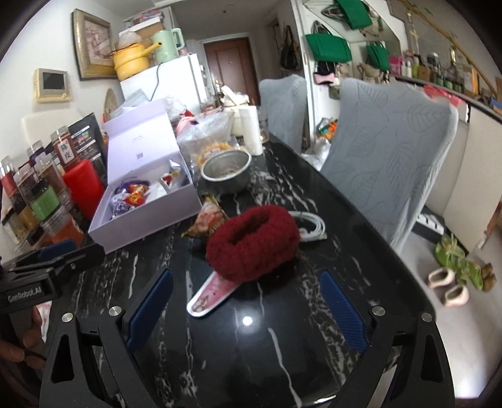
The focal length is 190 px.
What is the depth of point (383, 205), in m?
0.412
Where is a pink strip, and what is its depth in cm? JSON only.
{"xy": [212, 297], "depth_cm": 20.2}
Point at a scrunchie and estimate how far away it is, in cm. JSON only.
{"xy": [253, 243], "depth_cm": 18.7}
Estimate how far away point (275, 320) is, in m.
0.174
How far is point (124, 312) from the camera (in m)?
0.065
